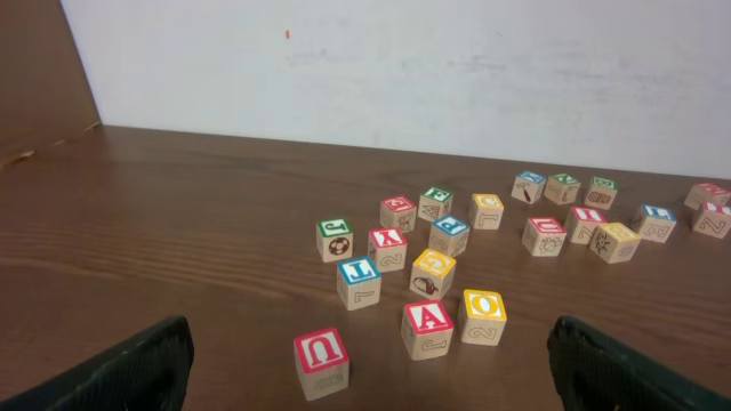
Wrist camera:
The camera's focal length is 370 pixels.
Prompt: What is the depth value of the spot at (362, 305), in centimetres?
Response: Maybe 31.9 centimetres.

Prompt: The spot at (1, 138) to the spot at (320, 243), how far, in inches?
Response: That's roughly 19.4 inches.

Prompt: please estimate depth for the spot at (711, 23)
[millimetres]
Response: It's roughly 481 millimetres from the lens.

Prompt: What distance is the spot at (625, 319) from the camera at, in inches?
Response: Close to 12.7 inches.

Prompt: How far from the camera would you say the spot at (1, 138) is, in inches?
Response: The camera is 19.9 inches from the spot at (1, 138).

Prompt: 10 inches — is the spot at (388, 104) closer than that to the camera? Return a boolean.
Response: False

